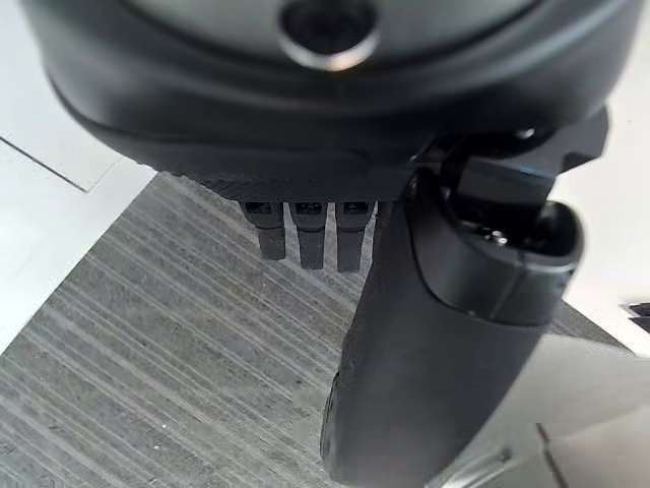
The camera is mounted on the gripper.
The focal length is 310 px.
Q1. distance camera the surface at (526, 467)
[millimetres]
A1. Approximately 133 mm

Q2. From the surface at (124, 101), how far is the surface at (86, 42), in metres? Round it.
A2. Approximately 0.01 m

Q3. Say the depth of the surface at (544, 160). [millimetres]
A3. Approximately 51 mm

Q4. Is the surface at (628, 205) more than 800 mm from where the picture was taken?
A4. No

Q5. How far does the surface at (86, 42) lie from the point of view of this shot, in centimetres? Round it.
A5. Approximately 4 cm

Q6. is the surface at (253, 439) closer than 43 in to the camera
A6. Yes

